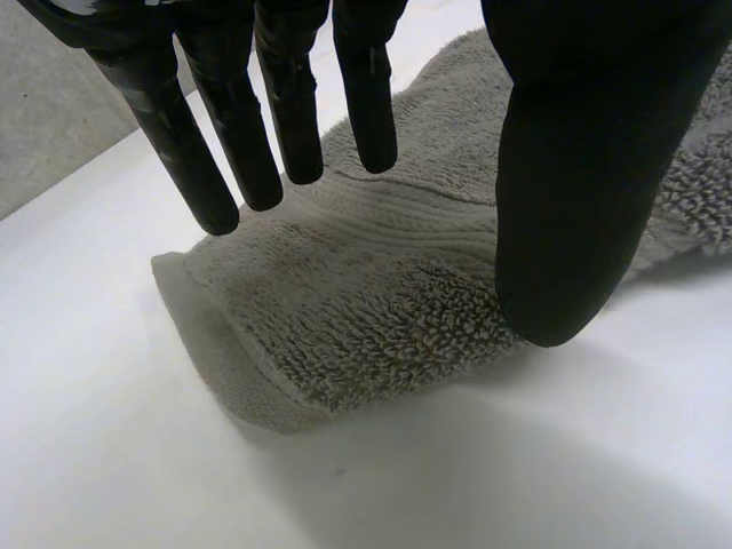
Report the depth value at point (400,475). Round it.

~18 cm

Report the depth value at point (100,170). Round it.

~48 cm

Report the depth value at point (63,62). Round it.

~50 cm

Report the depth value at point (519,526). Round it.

~16 cm

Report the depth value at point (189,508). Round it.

~19 cm

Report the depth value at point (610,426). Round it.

~17 cm

